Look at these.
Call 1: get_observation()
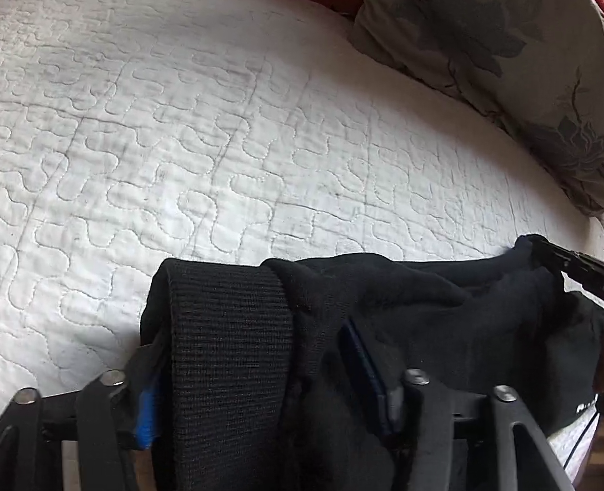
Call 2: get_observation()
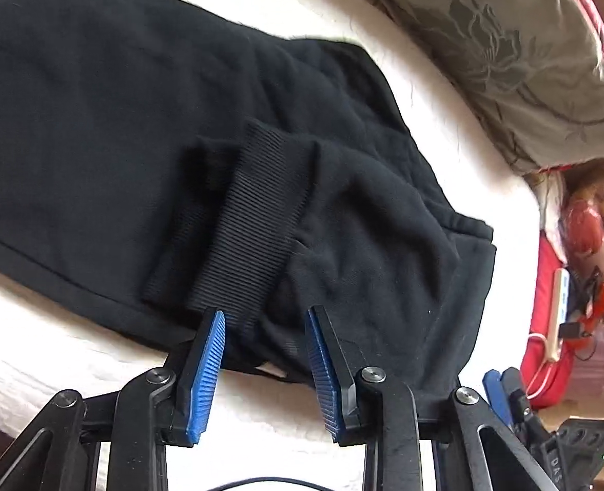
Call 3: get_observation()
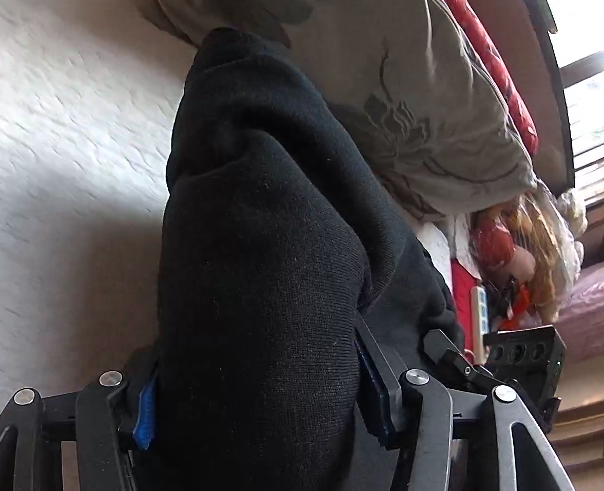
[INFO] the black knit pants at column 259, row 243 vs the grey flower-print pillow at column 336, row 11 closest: The black knit pants.
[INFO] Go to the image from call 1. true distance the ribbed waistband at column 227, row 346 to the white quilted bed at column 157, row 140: 141 mm.
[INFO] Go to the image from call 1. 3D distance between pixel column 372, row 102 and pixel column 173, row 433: 298 mm.
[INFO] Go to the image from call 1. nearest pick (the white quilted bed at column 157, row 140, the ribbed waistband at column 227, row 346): The ribbed waistband.
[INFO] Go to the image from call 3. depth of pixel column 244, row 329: 75 mm.
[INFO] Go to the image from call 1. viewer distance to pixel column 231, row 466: 84 mm.
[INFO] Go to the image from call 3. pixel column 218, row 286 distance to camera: 78 mm.
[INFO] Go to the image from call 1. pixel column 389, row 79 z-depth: 316 mm.
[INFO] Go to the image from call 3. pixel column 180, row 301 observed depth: 79 mm.
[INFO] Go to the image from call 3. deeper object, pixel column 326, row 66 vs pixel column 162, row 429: Pixel column 326, row 66.
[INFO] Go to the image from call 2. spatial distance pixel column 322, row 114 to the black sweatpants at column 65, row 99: 179 mm.
